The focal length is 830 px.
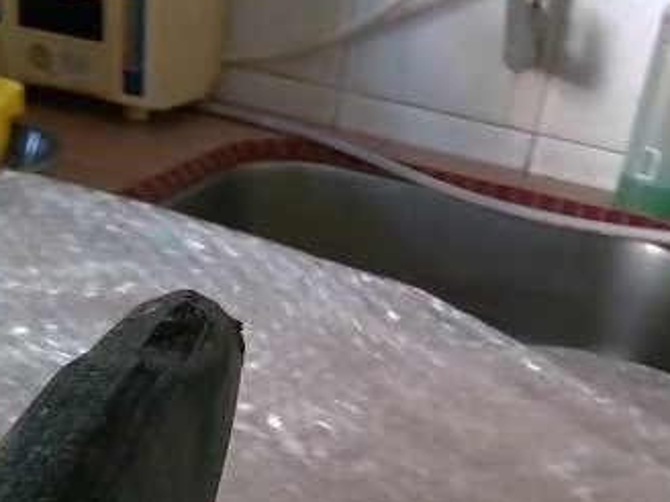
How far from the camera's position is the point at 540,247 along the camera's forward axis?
2.205 ft

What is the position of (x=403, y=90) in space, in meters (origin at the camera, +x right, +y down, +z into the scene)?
(0.065, -0.150, 0.769)

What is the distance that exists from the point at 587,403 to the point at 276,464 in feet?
0.410

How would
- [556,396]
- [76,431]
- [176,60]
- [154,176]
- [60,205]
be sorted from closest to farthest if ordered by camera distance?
1. [76,431]
2. [556,396]
3. [60,205]
4. [154,176]
5. [176,60]

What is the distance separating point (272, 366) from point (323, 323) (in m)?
0.037

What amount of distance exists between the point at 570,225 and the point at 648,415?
365 millimetres

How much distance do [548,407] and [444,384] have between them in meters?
0.041

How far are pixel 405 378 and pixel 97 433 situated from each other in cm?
24.8

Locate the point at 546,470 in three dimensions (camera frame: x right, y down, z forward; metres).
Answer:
(0.073, 0.076, 0.274)

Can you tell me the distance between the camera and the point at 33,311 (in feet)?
1.108

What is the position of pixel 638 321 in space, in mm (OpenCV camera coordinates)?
(250, 58, 649)

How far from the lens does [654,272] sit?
0.636 m

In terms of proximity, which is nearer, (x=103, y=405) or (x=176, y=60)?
(x=103, y=405)

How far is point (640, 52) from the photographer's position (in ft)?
2.284

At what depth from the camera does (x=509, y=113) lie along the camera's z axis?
747mm

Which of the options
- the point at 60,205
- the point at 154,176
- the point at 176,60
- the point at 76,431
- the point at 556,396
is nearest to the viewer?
the point at 76,431

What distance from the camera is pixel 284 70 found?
796 mm

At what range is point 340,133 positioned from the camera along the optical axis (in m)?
0.783

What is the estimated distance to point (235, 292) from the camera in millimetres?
358

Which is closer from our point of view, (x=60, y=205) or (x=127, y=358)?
(x=127, y=358)

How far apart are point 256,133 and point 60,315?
419mm

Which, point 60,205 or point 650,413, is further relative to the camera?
point 60,205

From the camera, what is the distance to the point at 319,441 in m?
0.278
